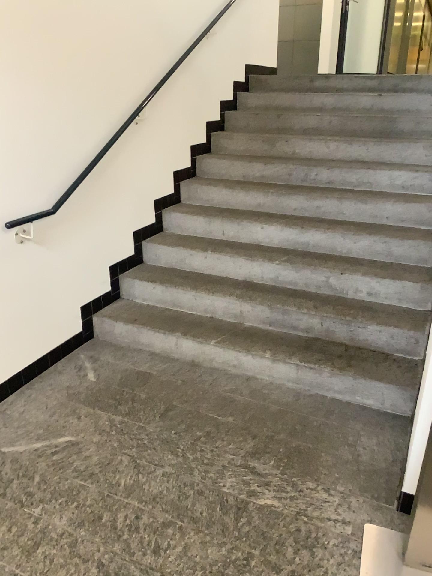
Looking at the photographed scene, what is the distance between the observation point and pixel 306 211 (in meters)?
3.40

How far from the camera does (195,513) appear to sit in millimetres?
1796

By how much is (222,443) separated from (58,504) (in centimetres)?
72

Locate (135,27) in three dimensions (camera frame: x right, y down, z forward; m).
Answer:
(-0.50, -1.58, 2.97)

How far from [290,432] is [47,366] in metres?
1.39

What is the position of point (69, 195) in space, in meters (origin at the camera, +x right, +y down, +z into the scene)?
(-0.80, -0.47, 2.65)

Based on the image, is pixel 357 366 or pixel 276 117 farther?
pixel 276 117

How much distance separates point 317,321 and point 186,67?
7.33 ft

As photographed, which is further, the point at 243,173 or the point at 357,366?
the point at 243,173

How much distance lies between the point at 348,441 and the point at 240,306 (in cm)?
104

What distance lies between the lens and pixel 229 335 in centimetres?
279

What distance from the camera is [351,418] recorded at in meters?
2.31

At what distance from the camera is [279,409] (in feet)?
7.82

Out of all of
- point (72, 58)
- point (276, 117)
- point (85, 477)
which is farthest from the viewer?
point (276, 117)

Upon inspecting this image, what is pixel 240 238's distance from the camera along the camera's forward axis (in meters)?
3.31

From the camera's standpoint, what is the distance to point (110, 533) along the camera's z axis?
172cm

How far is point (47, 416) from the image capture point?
7.62 ft

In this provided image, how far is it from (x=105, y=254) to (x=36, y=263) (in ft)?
2.11

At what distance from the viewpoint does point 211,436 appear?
220 centimetres

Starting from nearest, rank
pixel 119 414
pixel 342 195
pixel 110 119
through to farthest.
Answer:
pixel 119 414 < pixel 110 119 < pixel 342 195

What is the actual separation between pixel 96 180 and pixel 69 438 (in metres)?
1.48

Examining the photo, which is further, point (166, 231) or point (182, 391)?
point (166, 231)

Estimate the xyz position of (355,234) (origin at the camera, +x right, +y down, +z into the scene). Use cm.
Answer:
(93, -31, 317)
